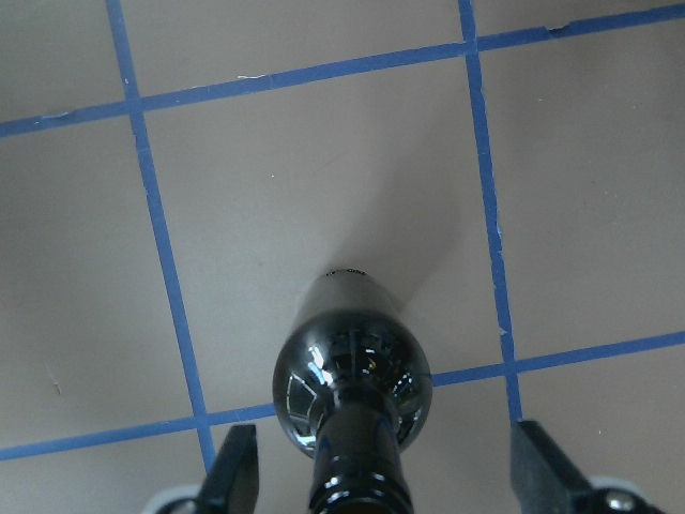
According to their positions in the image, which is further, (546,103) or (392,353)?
(546,103)

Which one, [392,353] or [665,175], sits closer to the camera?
[392,353]

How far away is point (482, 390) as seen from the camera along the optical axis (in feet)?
1.253

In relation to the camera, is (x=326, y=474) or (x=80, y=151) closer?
(x=326, y=474)

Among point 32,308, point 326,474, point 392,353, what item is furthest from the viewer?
point 32,308

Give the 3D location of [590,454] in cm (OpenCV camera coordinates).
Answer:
(19.2, 15.9, 39.1)

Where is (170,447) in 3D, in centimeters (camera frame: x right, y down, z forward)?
(-13.8, 15.0, 38.3)

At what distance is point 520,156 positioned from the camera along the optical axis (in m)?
0.359

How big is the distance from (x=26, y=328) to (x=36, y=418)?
7.1 cm

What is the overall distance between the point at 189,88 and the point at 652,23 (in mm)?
331

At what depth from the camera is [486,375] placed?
380 mm

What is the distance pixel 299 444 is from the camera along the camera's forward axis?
21.7 centimetres

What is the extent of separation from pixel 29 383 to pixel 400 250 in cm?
29.9

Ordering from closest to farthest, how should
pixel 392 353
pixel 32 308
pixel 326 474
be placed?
pixel 326 474 → pixel 392 353 → pixel 32 308

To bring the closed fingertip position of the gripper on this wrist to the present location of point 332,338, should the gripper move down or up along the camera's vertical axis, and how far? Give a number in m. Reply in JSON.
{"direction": "up", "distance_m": 0.023}

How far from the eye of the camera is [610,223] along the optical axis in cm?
36.7

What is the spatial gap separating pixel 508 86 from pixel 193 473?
377 millimetres

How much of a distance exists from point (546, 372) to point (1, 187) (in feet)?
1.400

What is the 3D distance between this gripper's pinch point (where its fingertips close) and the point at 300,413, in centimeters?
5.9

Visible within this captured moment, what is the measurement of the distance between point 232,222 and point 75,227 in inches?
4.50

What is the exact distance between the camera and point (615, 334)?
37.8 centimetres

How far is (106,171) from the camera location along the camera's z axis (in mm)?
354

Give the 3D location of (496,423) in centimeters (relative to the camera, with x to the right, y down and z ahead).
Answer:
(11.5, 13.3, 38.6)

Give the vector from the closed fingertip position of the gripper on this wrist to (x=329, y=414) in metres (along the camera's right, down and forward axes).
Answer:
(-0.018, 0.001, 0.027)

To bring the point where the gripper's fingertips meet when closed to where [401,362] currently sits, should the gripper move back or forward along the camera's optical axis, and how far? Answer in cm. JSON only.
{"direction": "forward", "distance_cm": 5.5}

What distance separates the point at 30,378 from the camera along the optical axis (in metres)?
0.374

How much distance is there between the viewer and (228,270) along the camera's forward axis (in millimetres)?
366
